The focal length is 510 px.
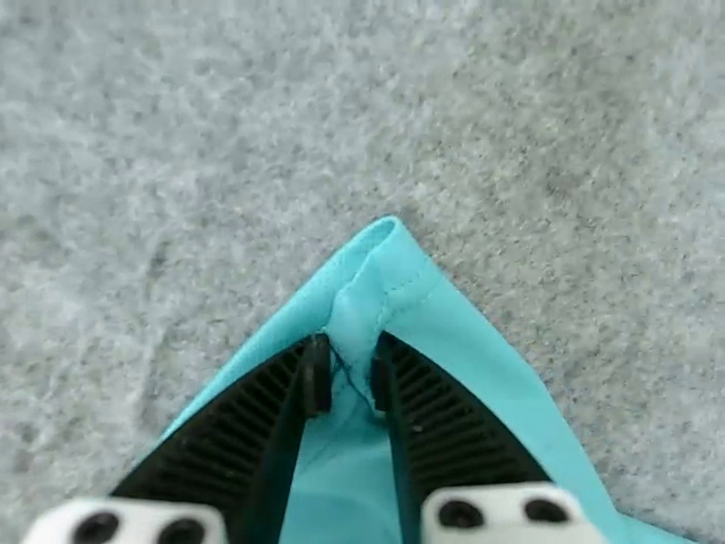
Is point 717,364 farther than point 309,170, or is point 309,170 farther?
point 717,364

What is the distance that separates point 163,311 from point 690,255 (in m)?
0.141

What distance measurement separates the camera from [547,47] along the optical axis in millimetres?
122

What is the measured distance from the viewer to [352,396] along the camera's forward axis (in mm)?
130

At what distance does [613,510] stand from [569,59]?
0.132m

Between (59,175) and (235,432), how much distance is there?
6.5 cm

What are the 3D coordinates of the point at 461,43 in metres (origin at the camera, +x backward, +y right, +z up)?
(-0.118, 0.026, 0.051)

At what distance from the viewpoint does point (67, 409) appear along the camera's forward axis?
4.65 inches

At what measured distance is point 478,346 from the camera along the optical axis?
133 mm

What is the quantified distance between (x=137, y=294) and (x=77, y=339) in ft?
0.055

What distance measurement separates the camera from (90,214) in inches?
4.38

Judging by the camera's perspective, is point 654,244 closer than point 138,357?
No

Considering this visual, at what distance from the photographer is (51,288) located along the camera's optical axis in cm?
11.3

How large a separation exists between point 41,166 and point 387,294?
0.263ft

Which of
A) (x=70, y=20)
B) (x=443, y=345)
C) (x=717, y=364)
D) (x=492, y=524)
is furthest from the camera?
(x=717, y=364)

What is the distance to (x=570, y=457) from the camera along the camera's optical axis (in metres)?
0.147

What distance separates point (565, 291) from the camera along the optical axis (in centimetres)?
13.9

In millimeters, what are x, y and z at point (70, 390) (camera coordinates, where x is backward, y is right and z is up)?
(-118, -63, -28)

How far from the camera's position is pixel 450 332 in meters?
0.131

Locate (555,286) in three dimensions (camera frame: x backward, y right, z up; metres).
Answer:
(-0.138, 0.055, -0.006)

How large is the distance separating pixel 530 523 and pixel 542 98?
0.095 m

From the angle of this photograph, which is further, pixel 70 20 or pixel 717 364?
pixel 717 364

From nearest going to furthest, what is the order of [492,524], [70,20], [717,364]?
1. [492,524]
2. [70,20]
3. [717,364]
